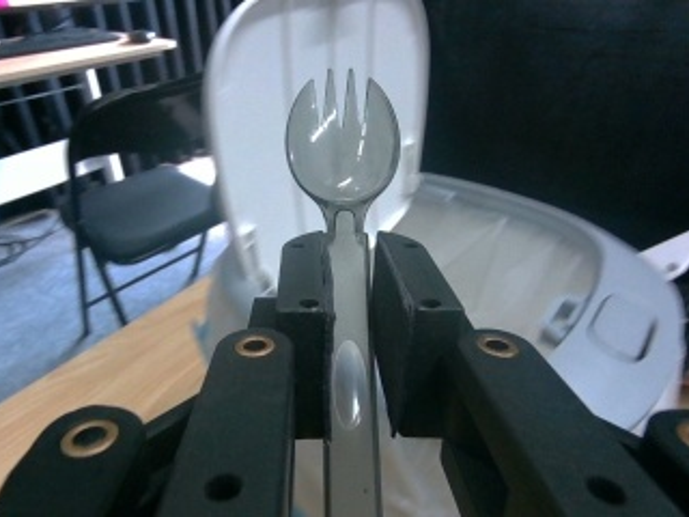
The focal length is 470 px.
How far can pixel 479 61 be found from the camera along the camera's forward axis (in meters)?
1.306

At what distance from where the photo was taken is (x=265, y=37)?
0.627ft

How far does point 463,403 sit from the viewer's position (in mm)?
74

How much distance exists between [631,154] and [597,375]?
1.212 meters

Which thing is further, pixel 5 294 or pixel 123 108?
pixel 5 294

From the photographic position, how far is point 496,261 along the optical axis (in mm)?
321

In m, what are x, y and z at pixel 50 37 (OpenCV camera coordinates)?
(-1.035, -0.779, 1.554)

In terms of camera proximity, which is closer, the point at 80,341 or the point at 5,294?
the point at 80,341

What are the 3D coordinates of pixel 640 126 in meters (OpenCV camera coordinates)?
(0.695, -0.313, 1.157)

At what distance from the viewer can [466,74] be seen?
1337 mm

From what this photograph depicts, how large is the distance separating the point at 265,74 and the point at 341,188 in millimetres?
106

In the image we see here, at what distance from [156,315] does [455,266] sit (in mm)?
402

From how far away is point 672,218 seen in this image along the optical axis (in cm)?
119.6

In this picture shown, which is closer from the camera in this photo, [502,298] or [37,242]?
[502,298]

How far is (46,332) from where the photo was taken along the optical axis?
4.630 ft

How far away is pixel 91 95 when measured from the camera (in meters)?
1.854

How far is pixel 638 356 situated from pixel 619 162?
1198 mm
